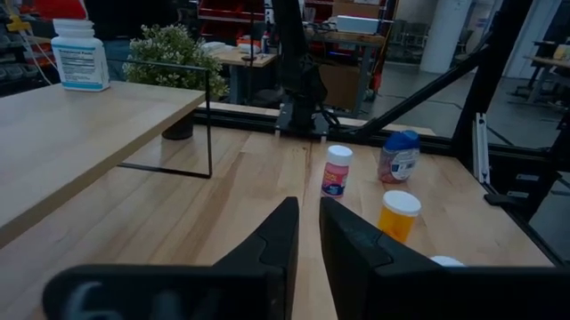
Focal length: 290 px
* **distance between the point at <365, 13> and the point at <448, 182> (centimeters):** 268.3
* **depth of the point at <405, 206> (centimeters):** 34.8
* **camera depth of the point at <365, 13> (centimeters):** 274.9
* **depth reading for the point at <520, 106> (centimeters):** 427.9
